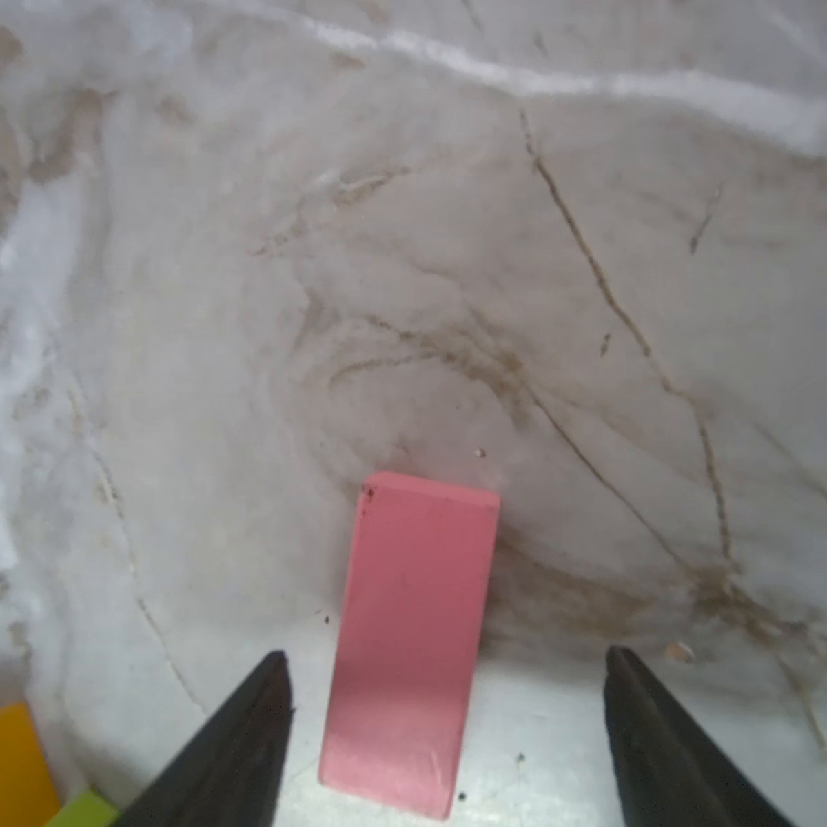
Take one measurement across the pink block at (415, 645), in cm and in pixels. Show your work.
Real size ≈ 2.8 cm
Edge pixels: (339, 633), (477, 656)
Size in pixels = √((477 - 339)² + (656 - 633)²) = 140 px
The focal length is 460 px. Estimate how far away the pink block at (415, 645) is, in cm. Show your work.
Depth = focal length · real size / size in pixels = 460 · 2.8 / 140 = 9.2 cm
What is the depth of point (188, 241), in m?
0.114
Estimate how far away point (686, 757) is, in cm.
6.6
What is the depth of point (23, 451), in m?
0.120
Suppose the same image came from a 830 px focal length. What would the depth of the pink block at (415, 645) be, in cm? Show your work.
Depth = focal length · real size / size in pixels = 830 · 2.8 / 140 = 16.6 cm
